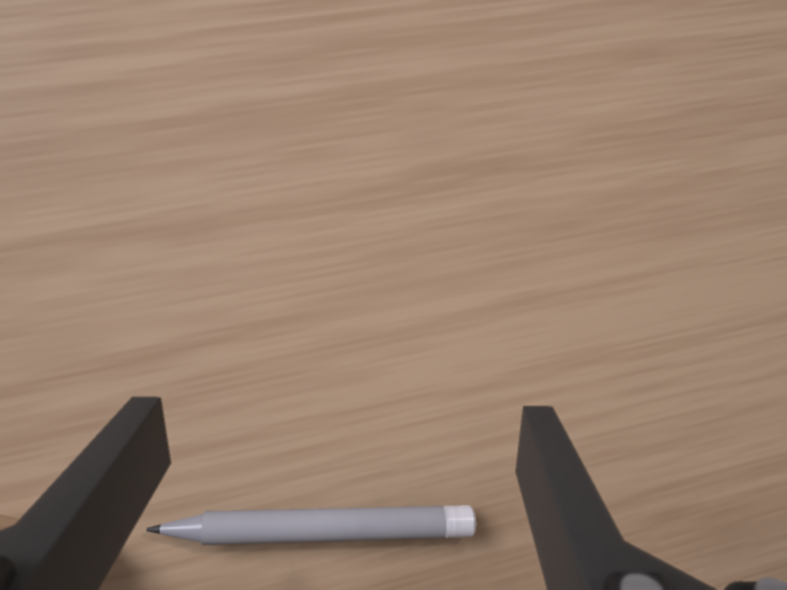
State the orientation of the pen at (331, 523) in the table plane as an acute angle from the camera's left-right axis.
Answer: 2 degrees
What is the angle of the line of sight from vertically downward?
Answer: 9 degrees
